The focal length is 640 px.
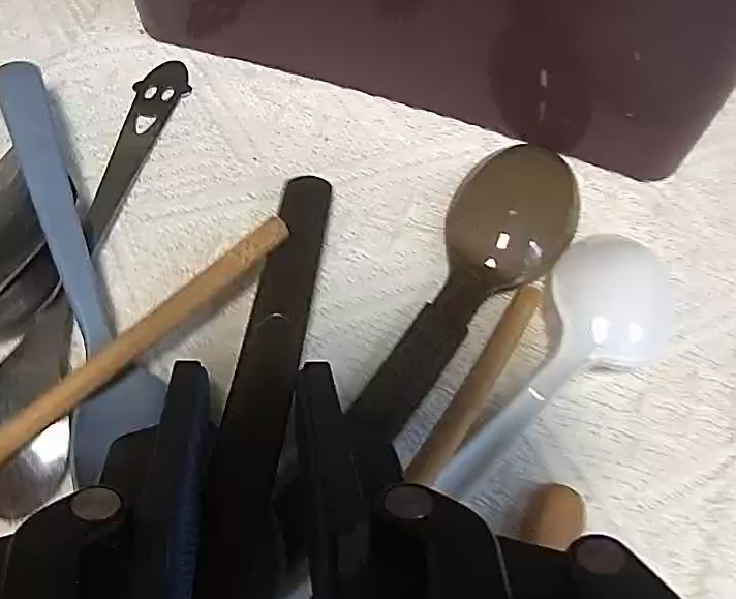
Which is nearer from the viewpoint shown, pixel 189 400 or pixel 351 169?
pixel 189 400

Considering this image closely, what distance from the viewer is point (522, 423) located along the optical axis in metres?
0.138

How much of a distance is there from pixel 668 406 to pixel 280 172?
11.5 cm

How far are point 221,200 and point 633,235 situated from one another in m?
0.110

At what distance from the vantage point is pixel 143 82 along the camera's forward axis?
172 millimetres

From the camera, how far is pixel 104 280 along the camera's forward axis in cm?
14.4

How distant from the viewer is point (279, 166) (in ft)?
0.534

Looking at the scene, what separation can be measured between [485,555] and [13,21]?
217 millimetres

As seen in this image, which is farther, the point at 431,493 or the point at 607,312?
the point at 607,312

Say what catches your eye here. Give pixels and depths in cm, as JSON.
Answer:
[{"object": "brown translucent spoon", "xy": [515, 208], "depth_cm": 16.0}, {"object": "white plastic spoon", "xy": [608, 311], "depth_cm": 15.0}, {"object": "pale blue utensil", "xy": [50, 187], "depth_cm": 13.9}, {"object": "black handled utensil", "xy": [282, 301], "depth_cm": 13.8}, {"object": "wooden chopstick", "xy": [115, 357], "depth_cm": 13.0}]

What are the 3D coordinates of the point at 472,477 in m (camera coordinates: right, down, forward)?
(0.023, 0.038, 0.131)

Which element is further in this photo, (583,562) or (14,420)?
(14,420)

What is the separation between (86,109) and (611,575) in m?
0.173

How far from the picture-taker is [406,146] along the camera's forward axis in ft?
0.554

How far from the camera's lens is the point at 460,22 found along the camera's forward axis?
14.2 cm

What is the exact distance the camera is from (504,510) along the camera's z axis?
0.423ft

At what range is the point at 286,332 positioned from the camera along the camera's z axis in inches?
5.26

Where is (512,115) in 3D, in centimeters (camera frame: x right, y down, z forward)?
(4.0, -4.8, 16.5)
